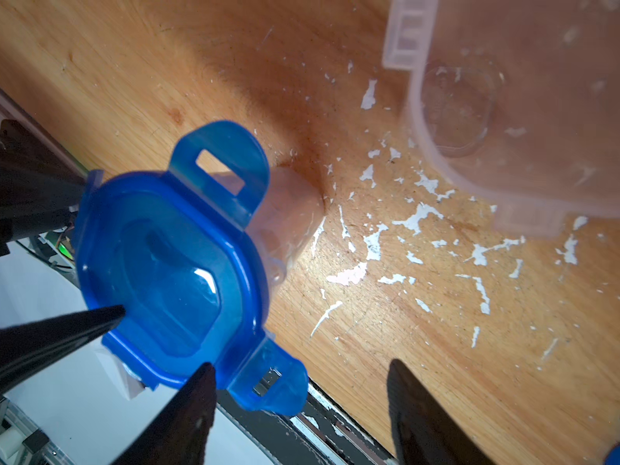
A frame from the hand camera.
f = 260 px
The alignment correction needed for the blue lid at pixel 167,257 in the gripper frame is 5.0 centimetres left and 3.6 centimetres up.
